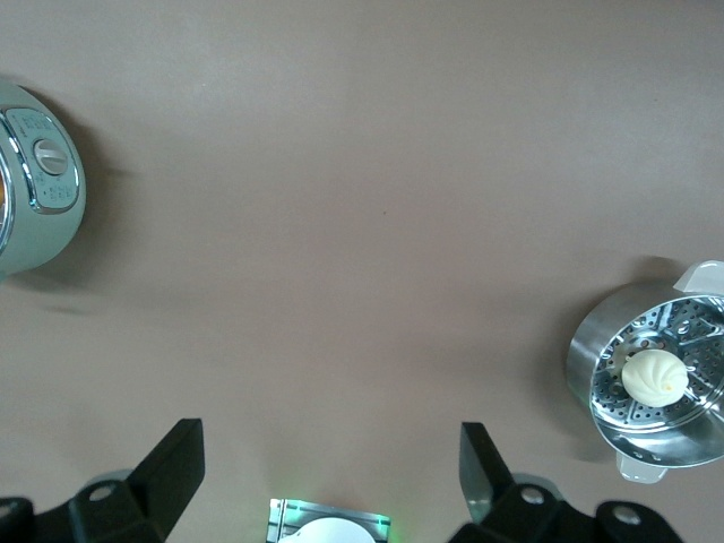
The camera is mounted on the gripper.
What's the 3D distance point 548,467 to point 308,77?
~25.8 inches
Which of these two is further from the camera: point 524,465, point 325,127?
point 524,465
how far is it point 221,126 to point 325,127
~5.3 inches
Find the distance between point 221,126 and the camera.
~22.0 inches
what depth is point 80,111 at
~22.1 inches
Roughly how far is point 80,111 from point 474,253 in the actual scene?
~21.6 inches
